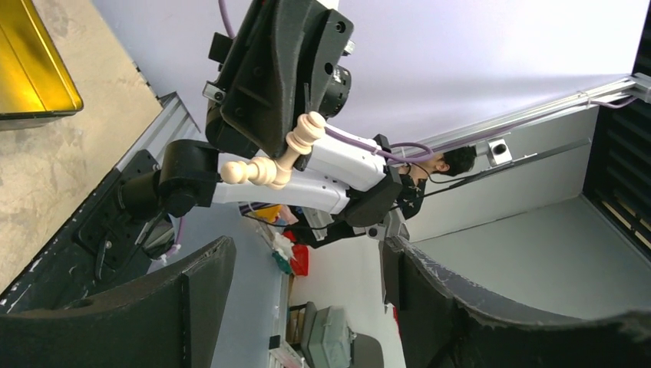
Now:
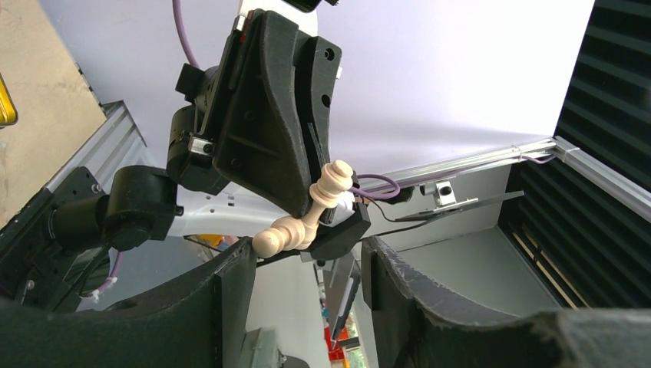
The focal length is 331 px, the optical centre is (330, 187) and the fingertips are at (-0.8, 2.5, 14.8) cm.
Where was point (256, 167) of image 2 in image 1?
[255, 117]
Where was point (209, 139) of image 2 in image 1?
[221, 89]
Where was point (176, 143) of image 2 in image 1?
[213, 109]
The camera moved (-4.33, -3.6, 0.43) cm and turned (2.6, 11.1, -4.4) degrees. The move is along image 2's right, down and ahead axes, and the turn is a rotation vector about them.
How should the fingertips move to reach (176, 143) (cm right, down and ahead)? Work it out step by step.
Same point in image 1: (213, 109)
Lens distortion: small
Corrected for the turn = (213, 109) rotated by (-2.6, -11.1, 4.4) degrees = (143, 106)
Shift in y = 106 - 143 = -37 px
Pixels from centre = 106 - 187 = -81 px
Depth = (focal length · move down - pixels from centre · move ahead) / shift = (331 · (-3.6) - (-81) · 0.43) / (-37) = (-1191.6 - (-34.83)) / (-37) = -1156.77 / (-37) = 31.3 cm
Right of the camera = (x - centre x) · depth / focal length = (176 - 330) · 31.3 / 331 = -14.6 cm
Down from the camera = (y - centre y) · depth / focal length = (143 - 187) · 31.3 / 331 = -4.2 cm
From the fingertips = (right, down, depth) - fingertips = (-14.6, -4.2, 31.3) - (-0.8, 2.5, 14.8) = (-13.8, -6.7, 16.5) cm
Between the fingers? no
